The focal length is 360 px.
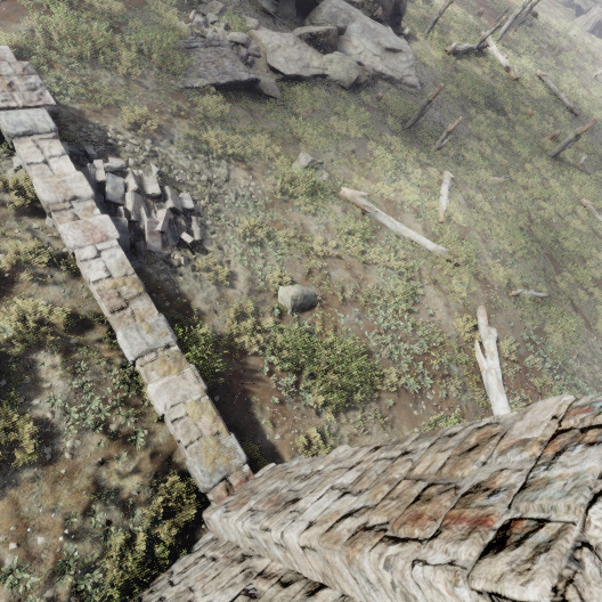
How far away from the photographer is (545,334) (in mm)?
12789

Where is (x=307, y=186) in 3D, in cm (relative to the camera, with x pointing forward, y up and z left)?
(1177, 368, -20)

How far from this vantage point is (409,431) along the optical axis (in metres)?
8.89

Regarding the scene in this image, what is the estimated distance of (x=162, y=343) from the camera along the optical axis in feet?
22.2

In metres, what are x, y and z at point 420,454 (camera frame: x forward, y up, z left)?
(2.65, -1.13, -0.88)

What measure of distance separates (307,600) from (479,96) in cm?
2871

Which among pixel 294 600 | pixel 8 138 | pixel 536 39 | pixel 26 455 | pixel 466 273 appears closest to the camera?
pixel 294 600

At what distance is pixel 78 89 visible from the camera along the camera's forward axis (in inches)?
378

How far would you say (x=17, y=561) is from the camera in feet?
16.3

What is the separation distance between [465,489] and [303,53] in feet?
62.2

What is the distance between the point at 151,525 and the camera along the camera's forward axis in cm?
592

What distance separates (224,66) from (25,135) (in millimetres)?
8252

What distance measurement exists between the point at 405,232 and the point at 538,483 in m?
11.8

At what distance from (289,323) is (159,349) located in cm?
343

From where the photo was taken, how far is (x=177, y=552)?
19.1 feet

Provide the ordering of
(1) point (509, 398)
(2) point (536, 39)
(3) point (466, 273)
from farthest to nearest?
(2) point (536, 39), (3) point (466, 273), (1) point (509, 398)

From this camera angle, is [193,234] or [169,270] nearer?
[169,270]

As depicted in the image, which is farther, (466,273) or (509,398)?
(466,273)

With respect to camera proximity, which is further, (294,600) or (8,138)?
(8,138)

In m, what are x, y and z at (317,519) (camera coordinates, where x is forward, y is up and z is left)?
(2.74, -1.65, -0.12)

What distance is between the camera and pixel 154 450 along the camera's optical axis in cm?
644

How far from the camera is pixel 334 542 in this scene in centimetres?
223

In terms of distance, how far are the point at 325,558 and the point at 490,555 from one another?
1.33m
